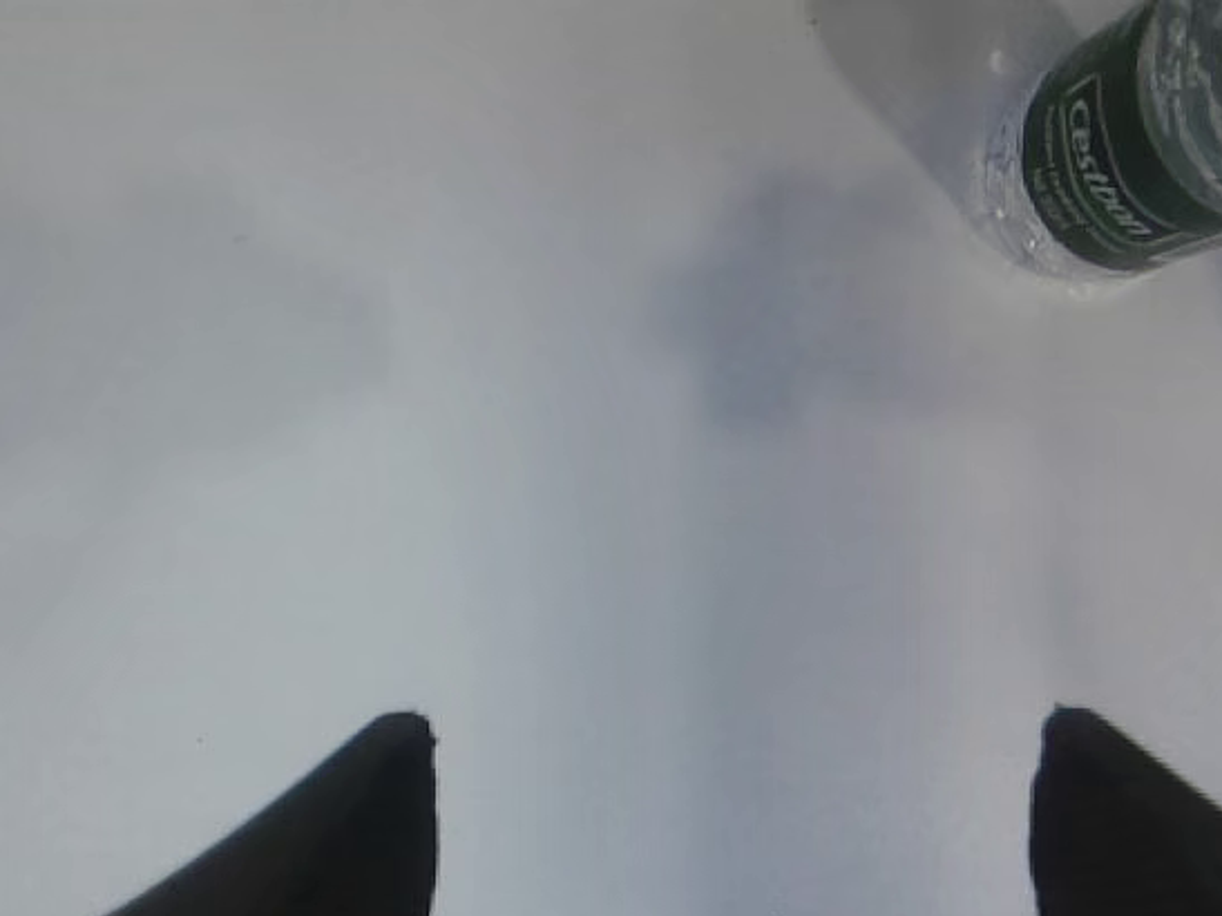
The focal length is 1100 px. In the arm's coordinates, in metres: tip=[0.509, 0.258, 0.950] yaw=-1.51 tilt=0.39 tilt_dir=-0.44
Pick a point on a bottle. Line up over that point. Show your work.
Bottle: pixel (1203, 123)
Spot straight below the gripper: (599, 604)
Offset right in the picture ≈ 0.109 m
Offset up in the picture ≈ 0.104 m
Picture right, in the arm's axes = (cos(yaw), sin(yaw)) = (cos(-1.51), sin(-1.51)) = (0.061, -0.998)
Picture up, in the arm's axes = (-sin(yaw), cos(yaw)) = (0.998, 0.061)
Move = offset right × picture right + offset up × picture up = 0.109 × (0.061, -0.998) + 0.104 × (0.998, 0.061) = (0.110, -0.102) m
Goal = tip + move = (0.509, 0.258) + (0.110, -0.102) = (0.619, 0.156) m
Distance to move = √(0.110² + (-0.102)²) = 0.150 m
Lined up already (within 0.02 m)? 0.150 ≥ 0.02, so no
